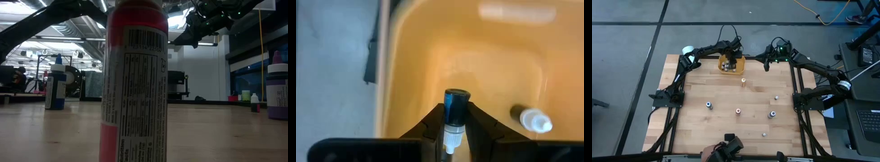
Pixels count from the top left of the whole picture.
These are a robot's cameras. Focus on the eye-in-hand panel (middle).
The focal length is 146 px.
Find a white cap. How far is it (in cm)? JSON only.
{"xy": [532, 119], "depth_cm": 11.5}
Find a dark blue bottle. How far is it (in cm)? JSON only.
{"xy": [456, 108], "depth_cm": 9.0}
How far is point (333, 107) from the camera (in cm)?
18.4
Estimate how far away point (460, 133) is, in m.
0.092
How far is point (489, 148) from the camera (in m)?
0.060
